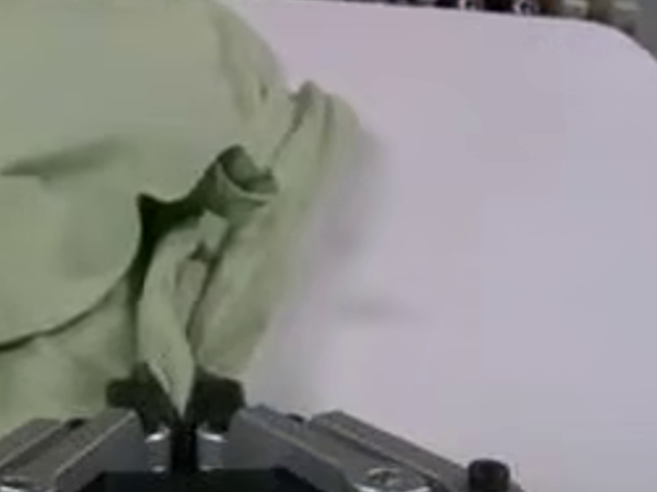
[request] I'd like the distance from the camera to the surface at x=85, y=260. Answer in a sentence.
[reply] From the viewpoint of this photo, the surface at x=85, y=260 is 258 millimeters away.
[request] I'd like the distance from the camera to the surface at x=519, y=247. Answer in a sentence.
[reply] From the viewpoint of this photo, the surface at x=519, y=247 is 321 millimeters away.
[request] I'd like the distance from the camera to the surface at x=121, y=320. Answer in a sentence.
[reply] From the viewpoint of this photo, the surface at x=121, y=320 is 257 millimeters away.
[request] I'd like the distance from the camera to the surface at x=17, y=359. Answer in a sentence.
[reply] From the viewpoint of this photo, the surface at x=17, y=359 is 239 millimeters away.
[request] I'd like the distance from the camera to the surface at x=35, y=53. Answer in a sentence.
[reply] From the viewpoint of this photo, the surface at x=35, y=53 is 389 millimeters away.
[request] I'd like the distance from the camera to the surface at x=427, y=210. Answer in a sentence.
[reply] From the viewpoint of this photo, the surface at x=427, y=210 is 332 millimeters away.
